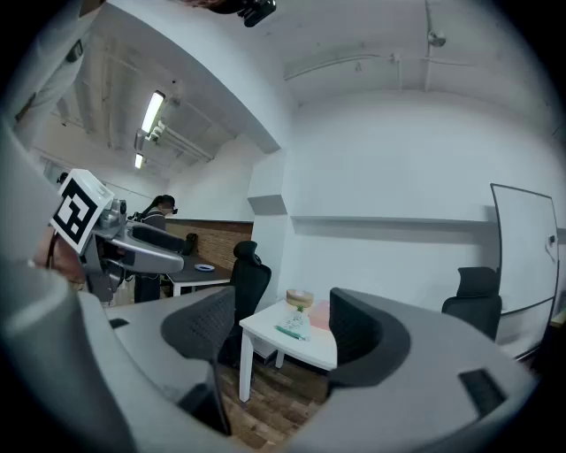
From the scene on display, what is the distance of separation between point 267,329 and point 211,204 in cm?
211.8

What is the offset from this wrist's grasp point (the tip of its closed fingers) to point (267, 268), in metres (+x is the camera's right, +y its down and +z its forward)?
(-0.105, 0.302, 0.892)

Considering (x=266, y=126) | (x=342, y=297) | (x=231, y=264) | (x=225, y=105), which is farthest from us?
(x=231, y=264)

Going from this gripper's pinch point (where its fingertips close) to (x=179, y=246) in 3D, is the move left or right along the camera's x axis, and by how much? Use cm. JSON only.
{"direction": "left", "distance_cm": 17.9}

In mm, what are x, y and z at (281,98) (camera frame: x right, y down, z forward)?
(-2, -1474, 1244)

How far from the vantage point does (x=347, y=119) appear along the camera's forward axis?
1.141 meters

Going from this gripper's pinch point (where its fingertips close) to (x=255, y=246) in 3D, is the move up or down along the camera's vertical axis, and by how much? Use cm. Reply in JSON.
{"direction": "down", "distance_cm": 13.4}

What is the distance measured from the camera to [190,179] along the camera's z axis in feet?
10.424

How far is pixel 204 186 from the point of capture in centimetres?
250.4

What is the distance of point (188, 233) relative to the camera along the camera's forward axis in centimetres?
268.6

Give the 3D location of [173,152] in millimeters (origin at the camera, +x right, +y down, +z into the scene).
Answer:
(-3208, -2084, 3044)

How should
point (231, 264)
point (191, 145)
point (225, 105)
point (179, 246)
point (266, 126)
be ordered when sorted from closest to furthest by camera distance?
point (179, 246), point (225, 105), point (266, 126), point (231, 264), point (191, 145)

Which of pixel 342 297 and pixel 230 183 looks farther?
pixel 230 183

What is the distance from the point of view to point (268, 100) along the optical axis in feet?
3.414

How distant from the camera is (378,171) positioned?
900mm

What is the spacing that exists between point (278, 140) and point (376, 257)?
4.525 feet

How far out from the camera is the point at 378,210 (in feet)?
2.771

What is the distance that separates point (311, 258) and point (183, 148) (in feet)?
10.952

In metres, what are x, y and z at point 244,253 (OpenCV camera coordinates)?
(-0.308, 0.254, 1.062)

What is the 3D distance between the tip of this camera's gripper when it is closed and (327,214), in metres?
1.013

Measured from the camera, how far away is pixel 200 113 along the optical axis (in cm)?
166.3

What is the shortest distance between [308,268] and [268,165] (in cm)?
106.9

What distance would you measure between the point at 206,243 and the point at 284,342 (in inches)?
86.79

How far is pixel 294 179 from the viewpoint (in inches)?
50.79

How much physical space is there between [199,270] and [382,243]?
6.365ft

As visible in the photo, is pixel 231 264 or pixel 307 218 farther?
pixel 231 264

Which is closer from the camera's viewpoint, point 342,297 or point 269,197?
point 342,297
